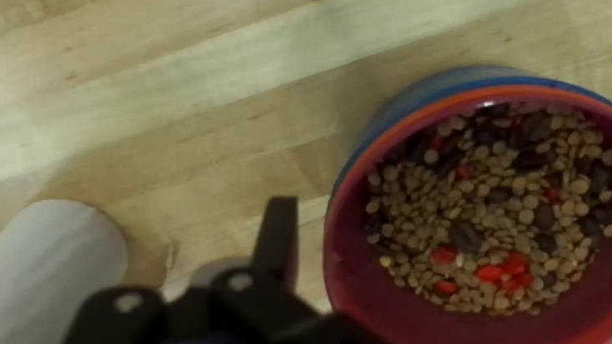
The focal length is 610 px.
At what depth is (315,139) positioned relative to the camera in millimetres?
250

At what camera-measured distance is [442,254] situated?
0.236 metres

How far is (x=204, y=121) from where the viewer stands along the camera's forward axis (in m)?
0.249

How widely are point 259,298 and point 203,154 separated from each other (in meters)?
0.153

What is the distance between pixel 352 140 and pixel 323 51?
0.129 feet

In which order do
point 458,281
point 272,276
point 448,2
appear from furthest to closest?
point 458,281 → point 448,2 → point 272,276

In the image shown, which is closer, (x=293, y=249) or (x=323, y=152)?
(x=293, y=249)

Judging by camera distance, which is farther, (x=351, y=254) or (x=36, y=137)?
(x=36, y=137)

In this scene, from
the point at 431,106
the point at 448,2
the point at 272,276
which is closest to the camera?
the point at 272,276

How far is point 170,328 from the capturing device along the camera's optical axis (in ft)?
0.362

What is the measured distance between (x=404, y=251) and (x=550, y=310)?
0.204 feet

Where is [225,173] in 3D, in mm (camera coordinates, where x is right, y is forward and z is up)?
(-33, 260, 0)

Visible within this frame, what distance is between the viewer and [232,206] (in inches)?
10.55

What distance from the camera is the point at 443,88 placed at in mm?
197

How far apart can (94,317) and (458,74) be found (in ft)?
0.504

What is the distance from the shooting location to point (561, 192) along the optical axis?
22.1 centimetres

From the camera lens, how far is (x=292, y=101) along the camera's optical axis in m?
0.243

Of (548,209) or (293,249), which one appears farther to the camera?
(548,209)

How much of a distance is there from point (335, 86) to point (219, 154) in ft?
0.186

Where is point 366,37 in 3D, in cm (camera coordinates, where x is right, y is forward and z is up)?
(2.3, 22.8, 5.1)

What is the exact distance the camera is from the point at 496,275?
237 millimetres

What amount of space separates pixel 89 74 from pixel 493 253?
17.2 centimetres

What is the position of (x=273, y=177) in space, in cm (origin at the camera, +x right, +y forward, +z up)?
(-1.4, 26.0, -0.2)
